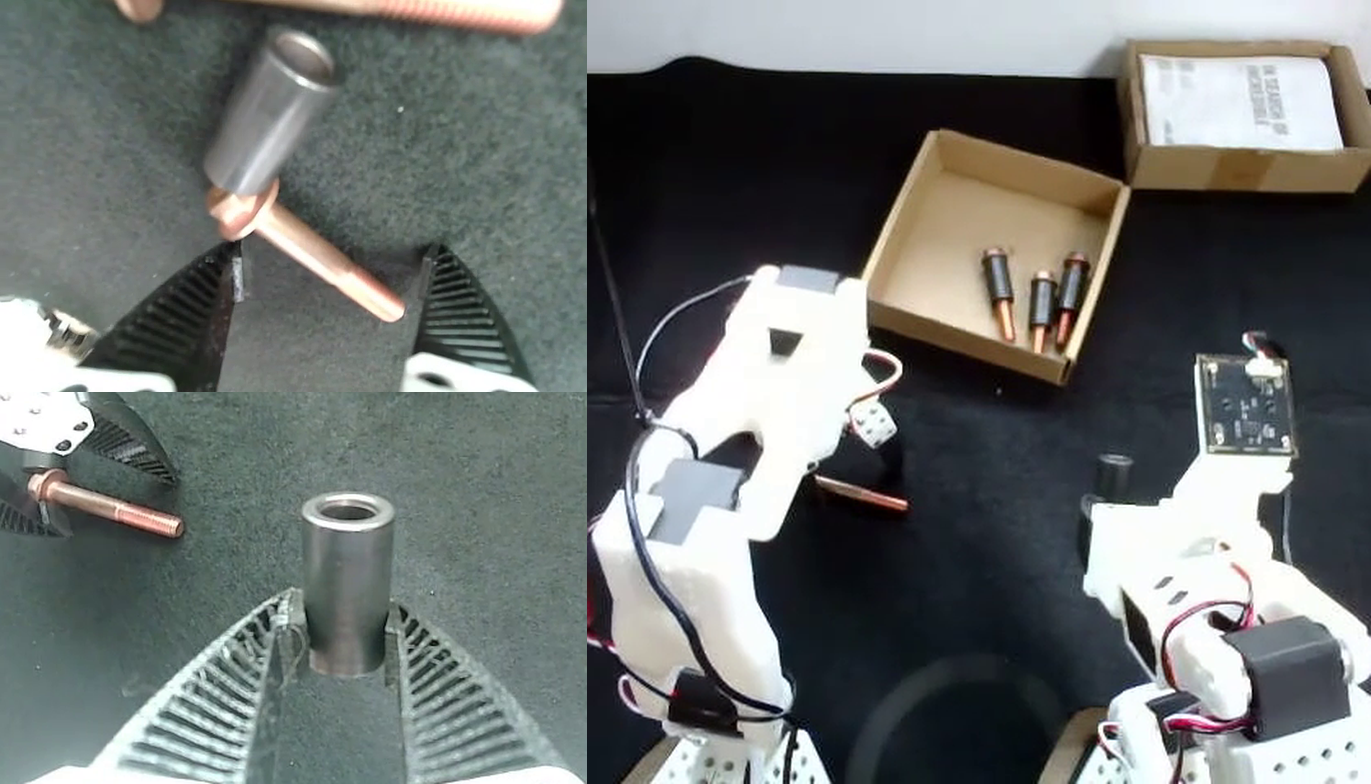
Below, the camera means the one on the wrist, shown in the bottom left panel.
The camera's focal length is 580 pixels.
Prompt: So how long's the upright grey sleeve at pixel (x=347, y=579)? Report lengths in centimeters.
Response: 4.0 centimeters

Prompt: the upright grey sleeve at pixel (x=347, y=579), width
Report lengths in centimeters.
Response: 1.8 centimeters

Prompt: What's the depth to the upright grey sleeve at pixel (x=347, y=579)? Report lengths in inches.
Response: 4.6 inches

